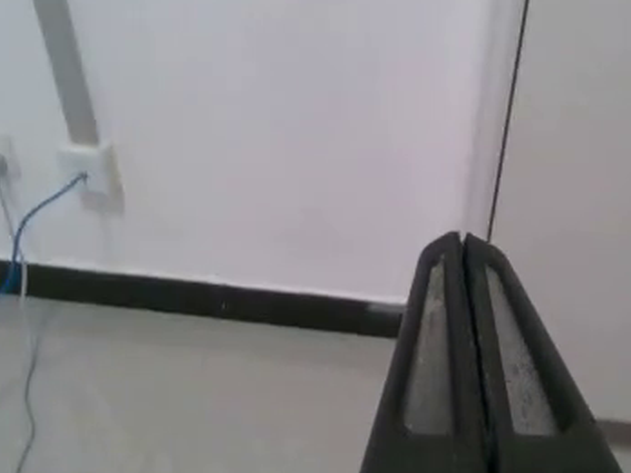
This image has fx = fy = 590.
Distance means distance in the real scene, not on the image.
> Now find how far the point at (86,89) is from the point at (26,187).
They're about 21.3 centimetres apart.
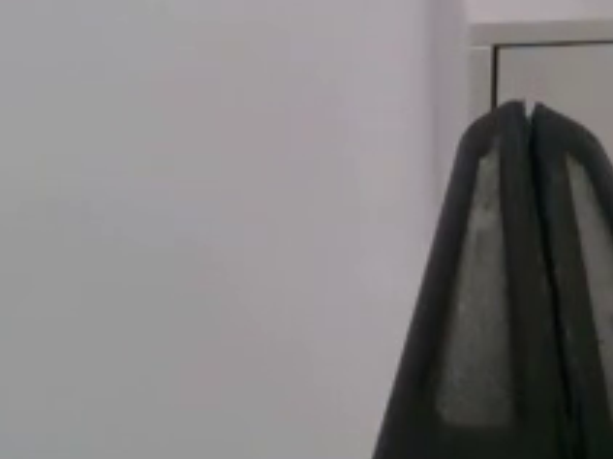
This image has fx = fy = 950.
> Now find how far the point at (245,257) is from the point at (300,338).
They're about 10.0 centimetres apart.
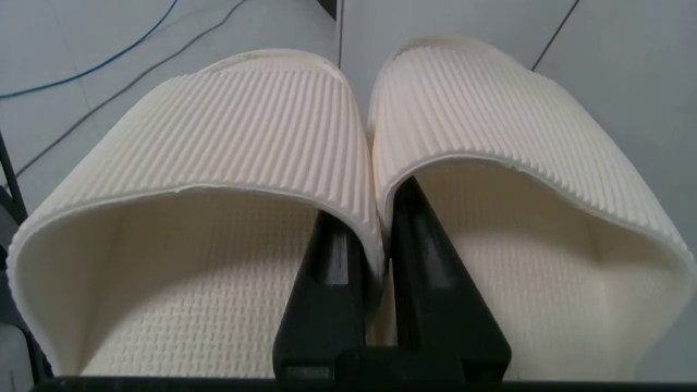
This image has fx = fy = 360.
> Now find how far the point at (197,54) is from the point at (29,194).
They're about 55.1 centimetres apart.
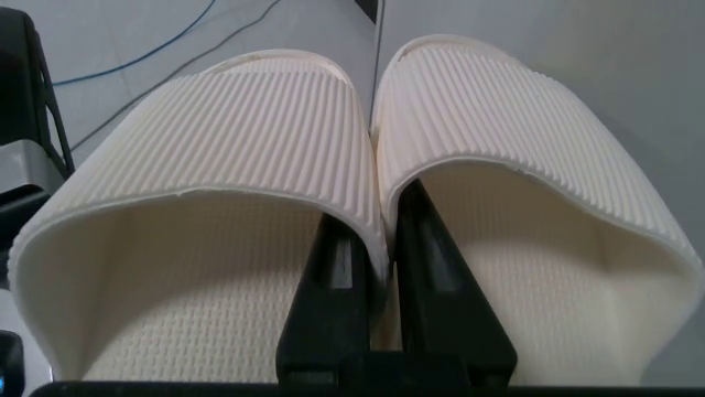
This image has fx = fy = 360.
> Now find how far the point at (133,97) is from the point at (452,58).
They're about 96.3 centimetres apart.
